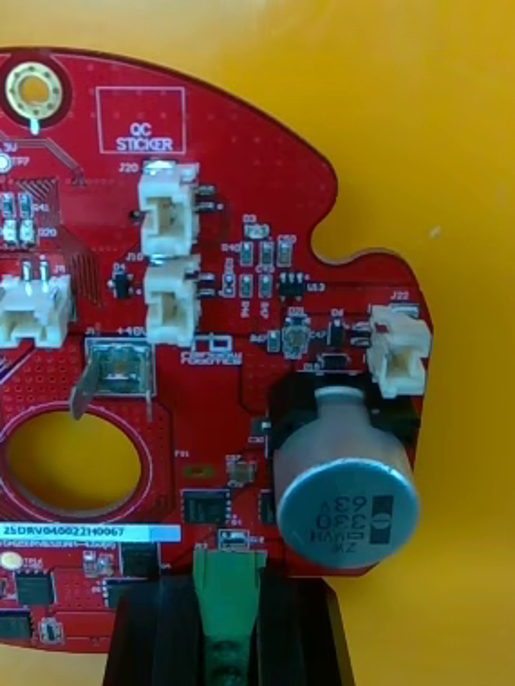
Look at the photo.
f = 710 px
Range to the surface at [149, 538], in inches? Answer in JSON.
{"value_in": 4.2}
What is the distance between the surface at [199, 444] and the round circuit board at [87, 338], measured point to point, in inches? Answer in JSON.
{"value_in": 0.9}
Which is further off, the surface at [158, 143] or the surface at [199, 444]? Answer in JSON.
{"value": "surface at [199, 444]"}
